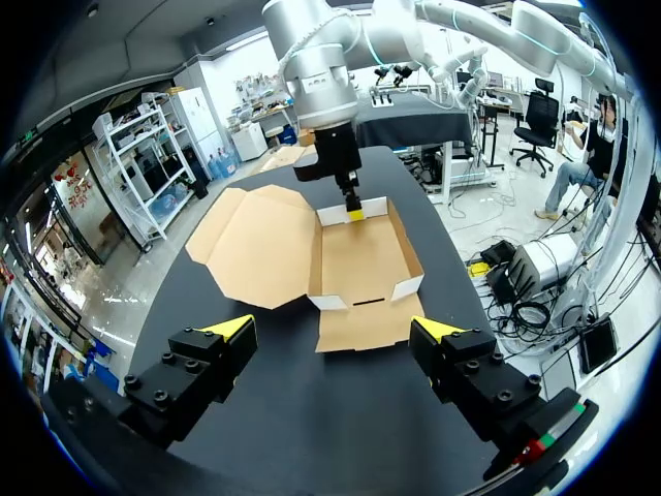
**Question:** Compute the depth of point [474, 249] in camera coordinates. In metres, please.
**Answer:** 1.205m.

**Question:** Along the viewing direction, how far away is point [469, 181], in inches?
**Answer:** 61.6in.

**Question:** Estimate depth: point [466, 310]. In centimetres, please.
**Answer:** 25.0cm.

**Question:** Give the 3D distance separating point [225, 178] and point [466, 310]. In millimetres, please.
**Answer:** 4048mm.

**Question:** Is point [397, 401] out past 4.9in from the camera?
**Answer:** Yes.

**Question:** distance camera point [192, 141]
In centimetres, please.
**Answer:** 309.0cm.

